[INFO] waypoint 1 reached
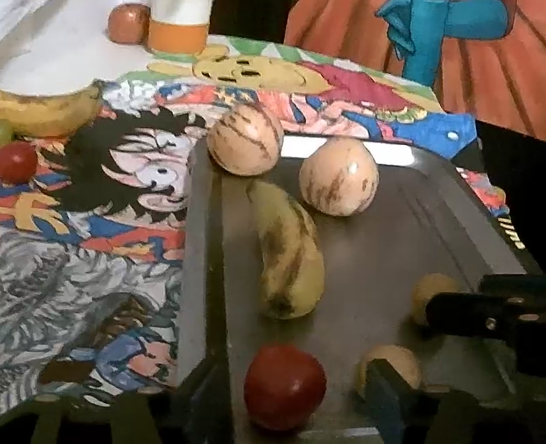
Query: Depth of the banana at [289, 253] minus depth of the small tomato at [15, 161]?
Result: About -2.1 inches.
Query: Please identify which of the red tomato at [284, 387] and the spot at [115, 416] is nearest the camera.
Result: The spot at [115, 416].
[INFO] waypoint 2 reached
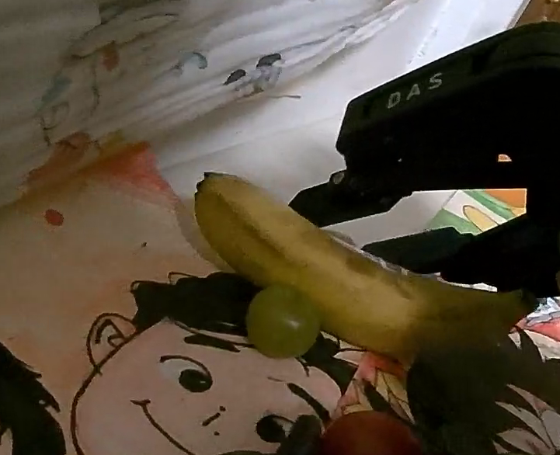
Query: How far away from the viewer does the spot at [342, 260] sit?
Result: About 8.2 inches.
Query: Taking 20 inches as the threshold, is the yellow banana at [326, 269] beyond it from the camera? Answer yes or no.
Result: No.
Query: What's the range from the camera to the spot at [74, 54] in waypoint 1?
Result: About 21.1 inches.
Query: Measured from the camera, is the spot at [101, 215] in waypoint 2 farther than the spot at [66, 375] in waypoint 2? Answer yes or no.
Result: Yes.
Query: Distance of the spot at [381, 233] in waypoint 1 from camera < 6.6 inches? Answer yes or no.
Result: No.
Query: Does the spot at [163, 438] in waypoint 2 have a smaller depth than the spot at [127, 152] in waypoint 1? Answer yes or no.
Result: Yes.
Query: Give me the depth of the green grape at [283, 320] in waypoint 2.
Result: About 7.5 inches.
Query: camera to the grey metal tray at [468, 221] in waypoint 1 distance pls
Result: About 12.3 inches.
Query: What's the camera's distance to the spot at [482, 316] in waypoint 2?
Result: About 8.0 inches.
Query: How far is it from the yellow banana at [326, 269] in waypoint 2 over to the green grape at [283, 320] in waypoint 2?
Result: About 1.0 inches.
